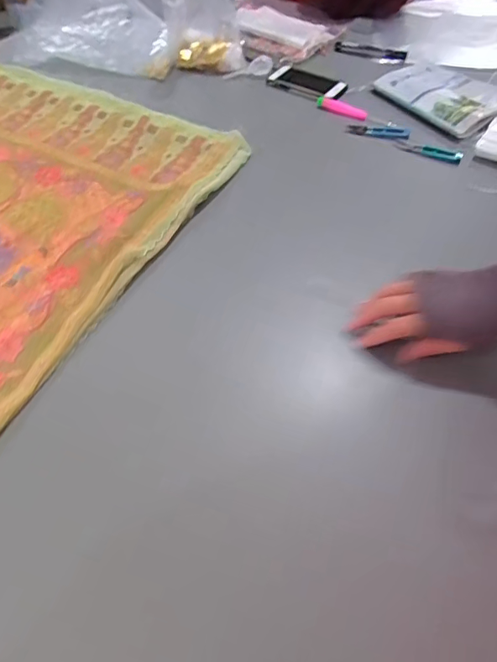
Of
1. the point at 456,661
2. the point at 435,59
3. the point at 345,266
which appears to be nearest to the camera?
the point at 456,661

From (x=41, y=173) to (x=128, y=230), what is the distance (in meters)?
0.197

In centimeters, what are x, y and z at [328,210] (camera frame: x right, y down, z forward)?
(13.4, -20.1, 79.7)

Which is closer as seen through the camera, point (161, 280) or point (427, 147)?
point (161, 280)

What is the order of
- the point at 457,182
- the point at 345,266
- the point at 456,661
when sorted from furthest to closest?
the point at 345,266, the point at 457,182, the point at 456,661

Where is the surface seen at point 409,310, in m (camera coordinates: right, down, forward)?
(0.170, -0.022, 0.504)

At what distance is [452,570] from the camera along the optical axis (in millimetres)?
490

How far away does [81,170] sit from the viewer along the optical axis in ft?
2.332

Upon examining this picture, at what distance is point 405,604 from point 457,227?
547 mm

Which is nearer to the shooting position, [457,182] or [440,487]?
[440,487]

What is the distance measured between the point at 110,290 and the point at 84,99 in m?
0.436

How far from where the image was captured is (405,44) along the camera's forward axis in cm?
96.0

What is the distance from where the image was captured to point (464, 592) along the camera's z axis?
48.1cm

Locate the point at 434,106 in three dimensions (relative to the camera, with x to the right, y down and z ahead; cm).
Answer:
(31.1, -37.4, 80.6)

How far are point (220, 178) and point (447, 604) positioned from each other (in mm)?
601

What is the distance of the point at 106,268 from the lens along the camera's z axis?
0.567 metres

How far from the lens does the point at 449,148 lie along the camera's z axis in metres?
0.754

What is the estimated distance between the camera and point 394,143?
765 millimetres

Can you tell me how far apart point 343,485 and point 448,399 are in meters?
0.149

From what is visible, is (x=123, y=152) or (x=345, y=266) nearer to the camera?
(x=123, y=152)

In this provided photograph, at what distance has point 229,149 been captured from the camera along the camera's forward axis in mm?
736

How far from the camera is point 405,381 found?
507 millimetres

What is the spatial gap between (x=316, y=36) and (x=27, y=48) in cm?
56.7
